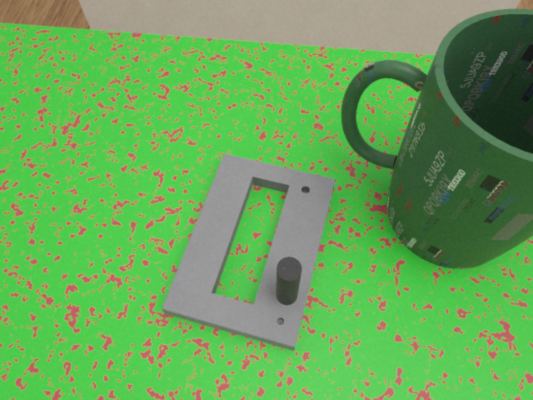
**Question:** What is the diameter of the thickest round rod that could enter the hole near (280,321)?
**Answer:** ~4 mm

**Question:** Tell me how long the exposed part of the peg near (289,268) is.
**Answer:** ~45 mm

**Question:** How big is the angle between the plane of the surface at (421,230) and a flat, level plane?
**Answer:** ~85 deg

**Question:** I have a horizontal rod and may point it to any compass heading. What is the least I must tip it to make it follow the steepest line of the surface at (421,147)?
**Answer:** ~89 deg

